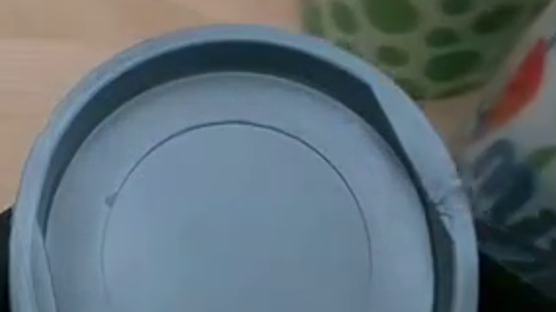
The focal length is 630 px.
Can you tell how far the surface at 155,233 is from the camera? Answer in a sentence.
I'd estimate 0.095 metres.

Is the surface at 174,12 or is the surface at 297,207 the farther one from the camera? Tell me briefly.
the surface at 174,12

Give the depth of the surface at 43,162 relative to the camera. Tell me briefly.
Roughly 0.091 metres from the viewpoint.

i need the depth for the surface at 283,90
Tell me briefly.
Approximately 0.103 metres.

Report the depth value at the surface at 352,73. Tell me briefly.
0.100 metres or so.

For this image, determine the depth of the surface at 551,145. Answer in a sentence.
It's roughly 0.107 metres from the lens.

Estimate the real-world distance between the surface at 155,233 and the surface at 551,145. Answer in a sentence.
It's about 0.063 metres.

